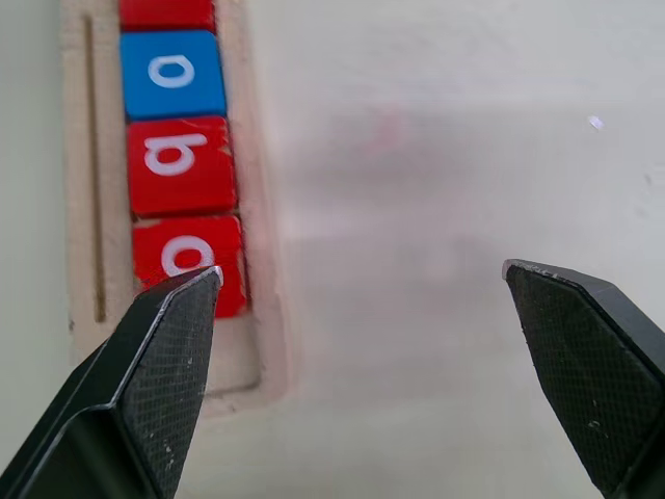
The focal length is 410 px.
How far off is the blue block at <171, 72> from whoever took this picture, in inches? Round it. 5
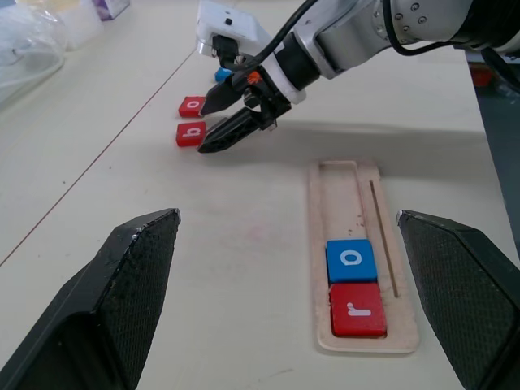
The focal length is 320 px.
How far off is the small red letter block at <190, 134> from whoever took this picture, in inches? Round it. 13
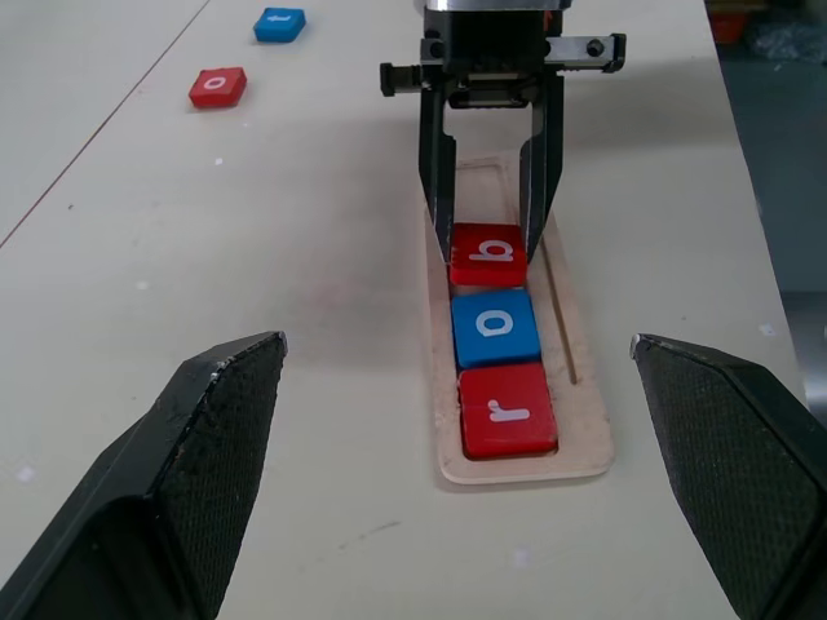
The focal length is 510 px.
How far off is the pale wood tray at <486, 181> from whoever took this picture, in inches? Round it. 10
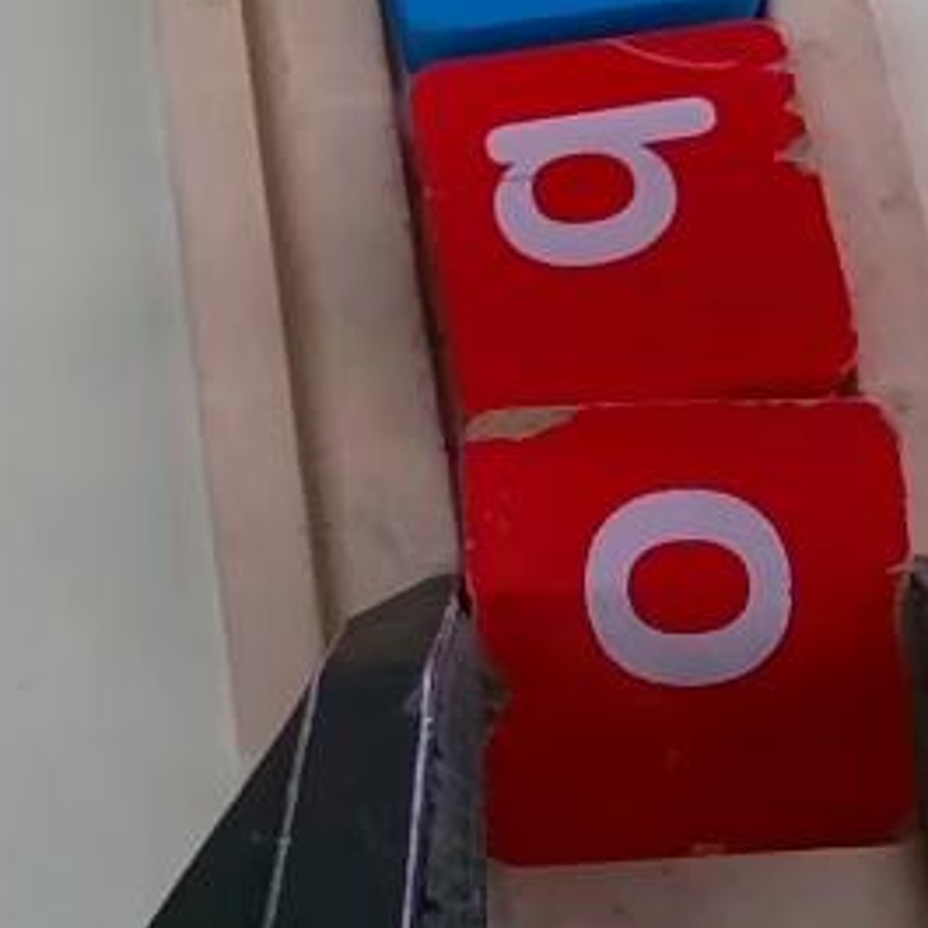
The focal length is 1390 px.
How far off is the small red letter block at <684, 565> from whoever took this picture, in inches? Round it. 4
